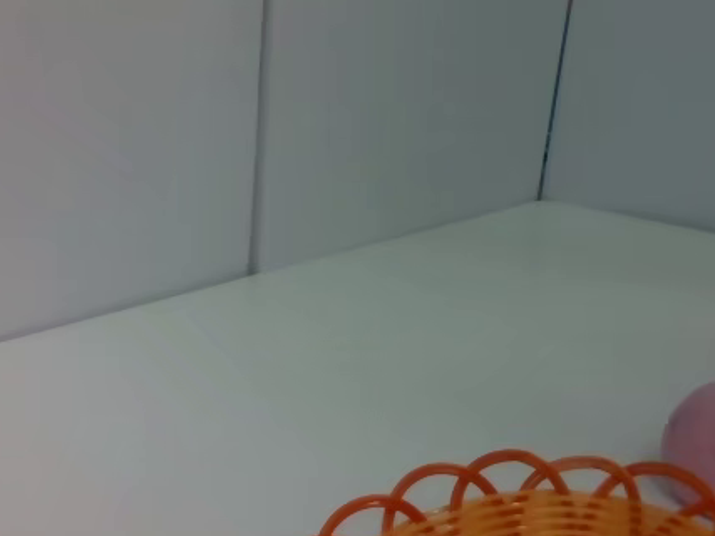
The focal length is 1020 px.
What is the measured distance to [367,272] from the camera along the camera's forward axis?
25.82 inches

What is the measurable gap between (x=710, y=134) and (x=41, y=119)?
53.8cm

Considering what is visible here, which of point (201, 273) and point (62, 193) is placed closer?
point (62, 193)

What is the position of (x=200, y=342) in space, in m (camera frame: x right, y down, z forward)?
(-0.080, 0.038, 0.518)

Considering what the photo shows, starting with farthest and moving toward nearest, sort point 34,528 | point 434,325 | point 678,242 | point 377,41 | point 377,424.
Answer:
point 678,242 > point 377,41 > point 434,325 > point 377,424 > point 34,528

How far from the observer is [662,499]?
399 mm

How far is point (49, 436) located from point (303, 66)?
0.294 metres

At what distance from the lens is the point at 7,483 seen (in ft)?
1.226

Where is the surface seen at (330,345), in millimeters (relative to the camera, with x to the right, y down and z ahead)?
(-14, 41, 529)

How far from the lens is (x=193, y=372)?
48.2cm

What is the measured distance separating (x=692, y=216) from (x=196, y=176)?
445mm

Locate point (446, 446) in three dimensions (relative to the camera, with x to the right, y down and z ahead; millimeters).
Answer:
(37, 75, 429)

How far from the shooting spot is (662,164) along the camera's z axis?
2.750 feet

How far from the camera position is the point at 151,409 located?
1.448 feet

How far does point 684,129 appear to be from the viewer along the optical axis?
2.699ft

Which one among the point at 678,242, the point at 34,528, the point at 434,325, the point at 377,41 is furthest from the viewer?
the point at 678,242

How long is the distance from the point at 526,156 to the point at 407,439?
46.9 centimetres

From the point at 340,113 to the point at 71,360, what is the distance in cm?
25.5

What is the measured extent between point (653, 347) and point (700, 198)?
0.304 meters

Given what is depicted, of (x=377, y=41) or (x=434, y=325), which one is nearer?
(x=434, y=325)

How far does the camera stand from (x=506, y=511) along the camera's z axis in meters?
0.309

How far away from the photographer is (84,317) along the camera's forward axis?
0.537 meters

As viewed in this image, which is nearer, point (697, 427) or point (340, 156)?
point (697, 427)
